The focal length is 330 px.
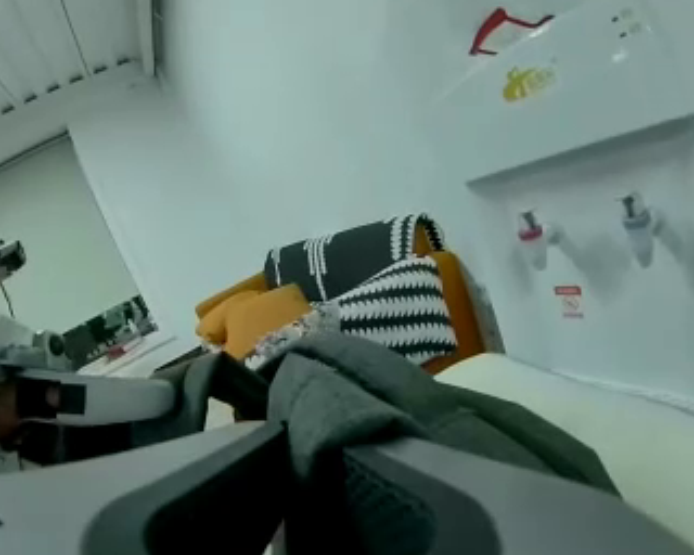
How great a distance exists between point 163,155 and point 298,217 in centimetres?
208.8

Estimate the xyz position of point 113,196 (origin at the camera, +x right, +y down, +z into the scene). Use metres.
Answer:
(-2.248, -0.776, 2.580)

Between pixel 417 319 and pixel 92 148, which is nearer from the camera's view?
pixel 417 319

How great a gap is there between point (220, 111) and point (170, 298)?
6.140 feet

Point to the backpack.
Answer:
(408, 389)

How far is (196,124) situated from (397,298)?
267.7cm

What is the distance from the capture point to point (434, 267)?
88.1cm

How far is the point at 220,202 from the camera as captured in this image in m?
2.992

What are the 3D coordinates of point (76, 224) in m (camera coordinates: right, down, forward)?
(-2.690, -0.503, 2.540)

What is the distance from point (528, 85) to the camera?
25.7cm

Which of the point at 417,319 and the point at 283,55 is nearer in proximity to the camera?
the point at 417,319

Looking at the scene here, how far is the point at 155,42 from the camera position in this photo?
2276mm

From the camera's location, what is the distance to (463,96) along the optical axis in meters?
0.318

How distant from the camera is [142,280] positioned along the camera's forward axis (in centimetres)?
274.6

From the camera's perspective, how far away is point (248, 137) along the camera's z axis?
5.778ft

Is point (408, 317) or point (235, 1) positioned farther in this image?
point (235, 1)

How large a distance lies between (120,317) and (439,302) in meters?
3.224

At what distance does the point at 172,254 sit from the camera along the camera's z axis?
2.854 meters
